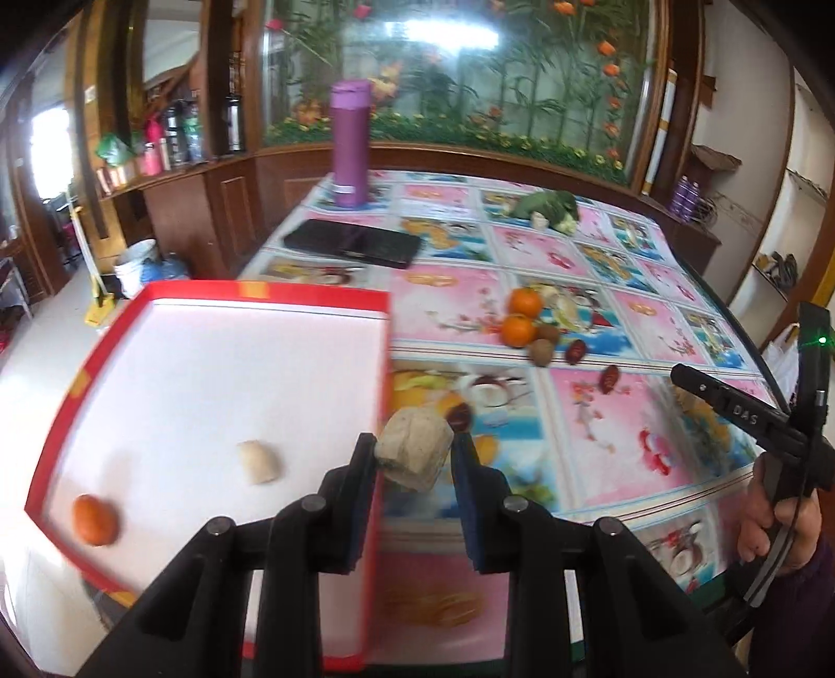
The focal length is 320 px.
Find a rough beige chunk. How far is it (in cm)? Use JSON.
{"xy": [413, 446], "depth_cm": 10.8}
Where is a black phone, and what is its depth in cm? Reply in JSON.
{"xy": [317, 236], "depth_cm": 37.1}
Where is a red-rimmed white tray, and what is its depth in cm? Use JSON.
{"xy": [201, 368], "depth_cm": 21.5}
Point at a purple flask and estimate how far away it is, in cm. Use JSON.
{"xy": [349, 95], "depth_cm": 34.4}
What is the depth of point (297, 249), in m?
0.361
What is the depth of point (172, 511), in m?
0.138
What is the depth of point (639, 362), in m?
0.276
